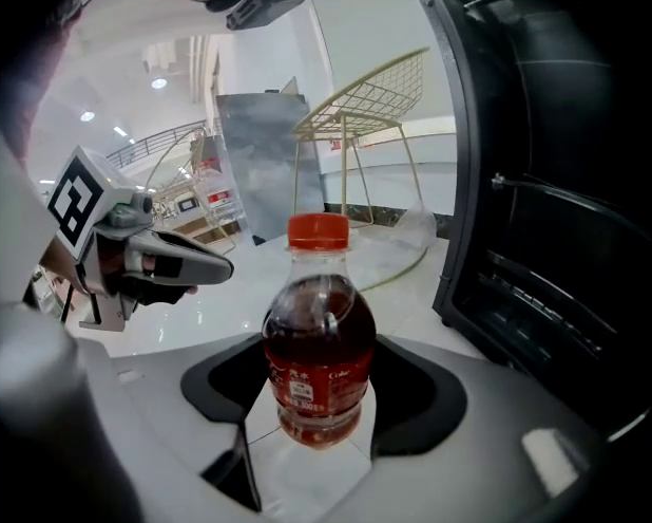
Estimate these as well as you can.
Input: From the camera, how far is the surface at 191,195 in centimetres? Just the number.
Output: 163.2
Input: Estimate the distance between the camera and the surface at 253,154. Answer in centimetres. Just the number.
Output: 67.7
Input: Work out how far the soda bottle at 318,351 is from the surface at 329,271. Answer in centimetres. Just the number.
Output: 4.2
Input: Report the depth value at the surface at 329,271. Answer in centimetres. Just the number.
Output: 8.7
